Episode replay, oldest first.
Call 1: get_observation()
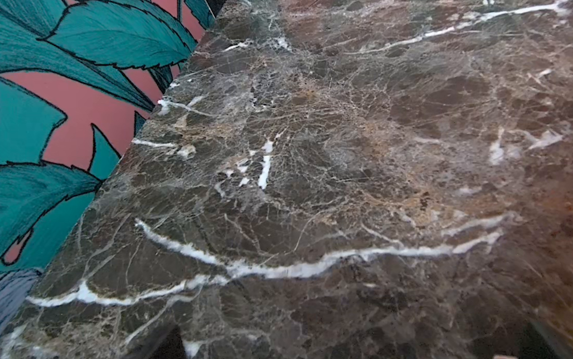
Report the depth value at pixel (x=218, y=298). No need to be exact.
20 centimetres
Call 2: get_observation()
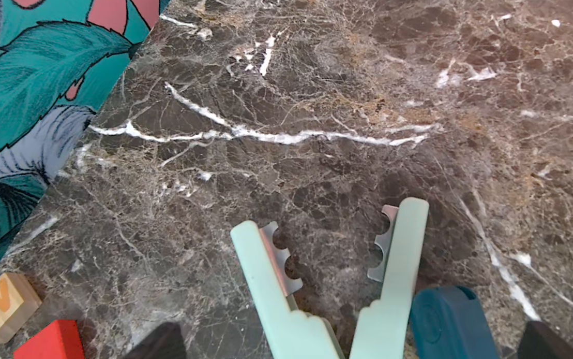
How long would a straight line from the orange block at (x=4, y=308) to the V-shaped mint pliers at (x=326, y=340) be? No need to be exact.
22 centimetres
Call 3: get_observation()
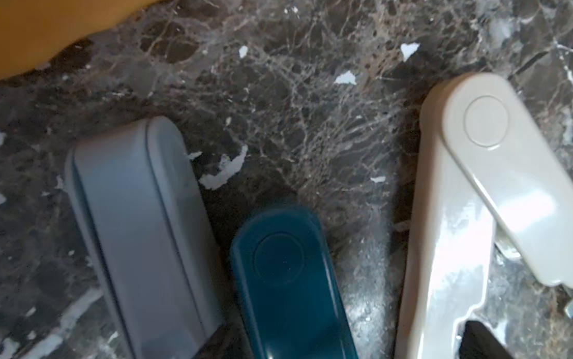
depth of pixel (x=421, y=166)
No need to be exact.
12 centimetres
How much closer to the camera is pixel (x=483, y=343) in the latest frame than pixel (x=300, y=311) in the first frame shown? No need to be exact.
10 centimetres
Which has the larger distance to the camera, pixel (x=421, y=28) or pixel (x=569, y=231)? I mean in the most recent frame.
Pixel (x=421, y=28)
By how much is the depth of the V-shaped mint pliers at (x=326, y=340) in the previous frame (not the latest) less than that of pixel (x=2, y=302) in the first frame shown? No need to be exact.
11 centimetres
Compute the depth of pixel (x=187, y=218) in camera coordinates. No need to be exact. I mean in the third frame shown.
12 centimetres
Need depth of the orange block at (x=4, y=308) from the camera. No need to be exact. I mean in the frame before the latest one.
27 centimetres
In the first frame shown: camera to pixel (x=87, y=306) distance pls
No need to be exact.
23 centimetres
